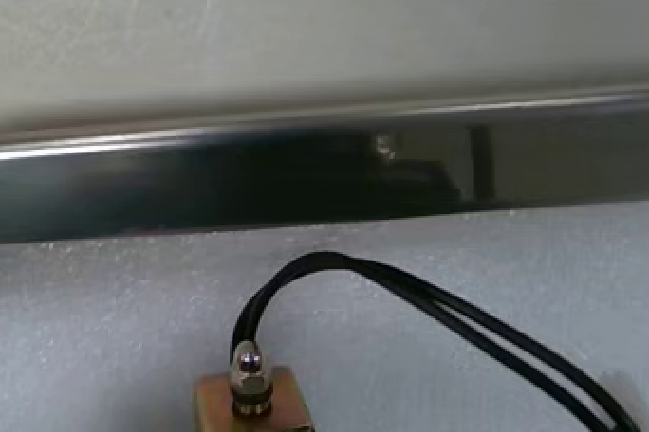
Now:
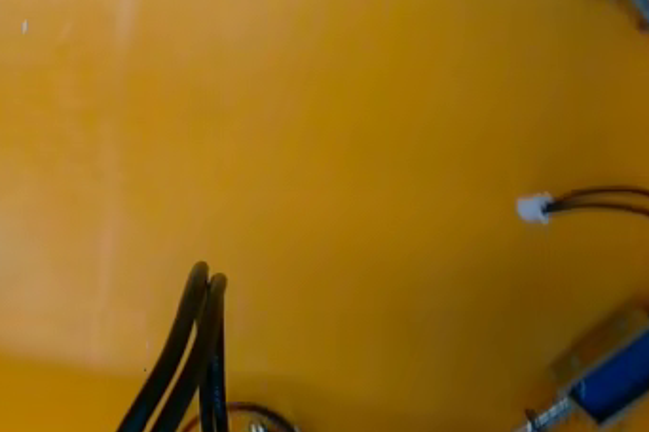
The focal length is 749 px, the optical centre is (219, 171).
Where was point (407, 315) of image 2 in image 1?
out of view
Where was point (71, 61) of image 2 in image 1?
out of view
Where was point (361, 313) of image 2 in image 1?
out of view
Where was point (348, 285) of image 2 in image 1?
out of view
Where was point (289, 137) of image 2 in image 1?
out of view
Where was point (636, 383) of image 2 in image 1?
out of view
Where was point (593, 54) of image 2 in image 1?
out of view
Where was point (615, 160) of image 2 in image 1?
out of view
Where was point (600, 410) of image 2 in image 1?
out of view
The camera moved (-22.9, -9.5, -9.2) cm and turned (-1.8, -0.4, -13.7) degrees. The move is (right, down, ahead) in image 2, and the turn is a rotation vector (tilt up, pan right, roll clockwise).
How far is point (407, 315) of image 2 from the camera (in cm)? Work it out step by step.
Same point in image 1: out of view, so can't triangulate
Depth by eye ≈ 20.2 cm
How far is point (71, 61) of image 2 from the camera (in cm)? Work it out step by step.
Same point in image 1: out of view, so can't triangulate
Depth by eye ≈ 18.7 cm
